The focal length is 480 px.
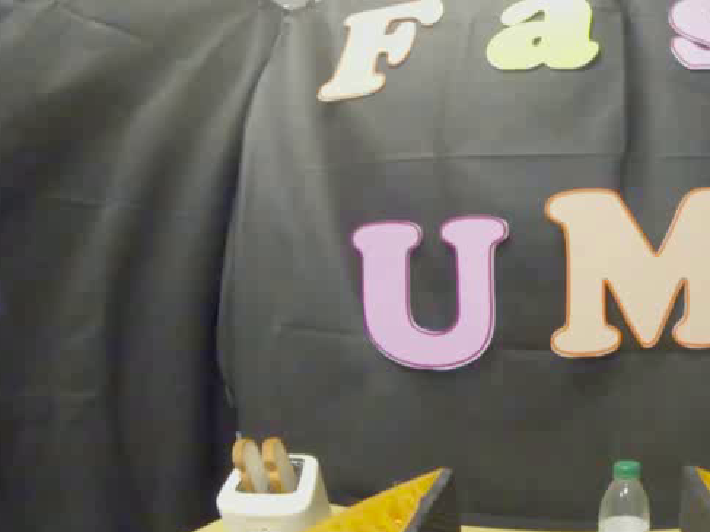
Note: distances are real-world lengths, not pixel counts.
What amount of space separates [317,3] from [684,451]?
1.60m

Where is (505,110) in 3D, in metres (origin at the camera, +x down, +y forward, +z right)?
(-0.360, 0.877, 0.273)

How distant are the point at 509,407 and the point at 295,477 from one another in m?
0.40

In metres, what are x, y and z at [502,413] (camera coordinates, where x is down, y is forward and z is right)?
(0.298, 0.776, 0.243)

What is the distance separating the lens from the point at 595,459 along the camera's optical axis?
26.65 inches

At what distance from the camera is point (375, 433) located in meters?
0.90

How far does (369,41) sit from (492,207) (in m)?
0.64

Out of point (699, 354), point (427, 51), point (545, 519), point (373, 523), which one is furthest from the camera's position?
point (427, 51)

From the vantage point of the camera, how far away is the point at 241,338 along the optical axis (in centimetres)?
111.8

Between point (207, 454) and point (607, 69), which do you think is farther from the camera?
point (207, 454)

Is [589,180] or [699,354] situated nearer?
[699,354]

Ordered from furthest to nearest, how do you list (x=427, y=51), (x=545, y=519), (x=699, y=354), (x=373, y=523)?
(x=427, y=51) > (x=545, y=519) > (x=699, y=354) > (x=373, y=523)

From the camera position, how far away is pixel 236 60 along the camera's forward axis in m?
1.24

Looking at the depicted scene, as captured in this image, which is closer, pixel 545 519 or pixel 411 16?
pixel 545 519

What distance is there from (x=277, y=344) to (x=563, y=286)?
0.63 meters

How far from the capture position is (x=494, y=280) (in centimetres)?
82.2

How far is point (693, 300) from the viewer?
634 mm

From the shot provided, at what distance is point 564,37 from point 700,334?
2.488 feet

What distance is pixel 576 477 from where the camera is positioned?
0.69m

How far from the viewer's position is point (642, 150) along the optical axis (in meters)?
0.72

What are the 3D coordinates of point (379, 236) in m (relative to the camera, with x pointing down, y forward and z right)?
(-0.065, 0.961, 0.048)

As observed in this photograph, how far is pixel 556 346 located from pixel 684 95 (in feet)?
1.99

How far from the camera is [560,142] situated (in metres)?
0.81
